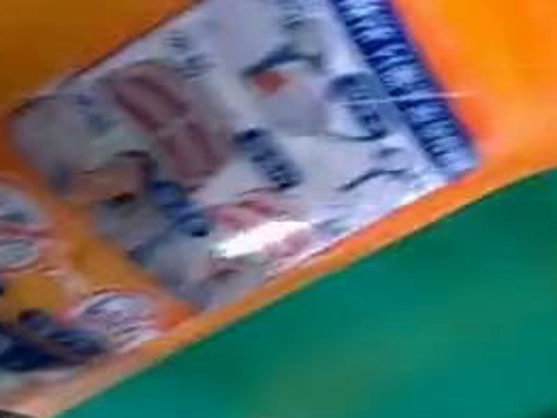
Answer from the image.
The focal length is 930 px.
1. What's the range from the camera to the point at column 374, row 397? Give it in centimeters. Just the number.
26.6
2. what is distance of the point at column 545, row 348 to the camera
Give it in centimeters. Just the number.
25.8
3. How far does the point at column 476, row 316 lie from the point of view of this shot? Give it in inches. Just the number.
9.7
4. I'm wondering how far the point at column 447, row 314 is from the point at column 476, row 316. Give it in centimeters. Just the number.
0.9
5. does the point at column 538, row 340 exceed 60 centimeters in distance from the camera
No.
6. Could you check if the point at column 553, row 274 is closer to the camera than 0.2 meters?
No.
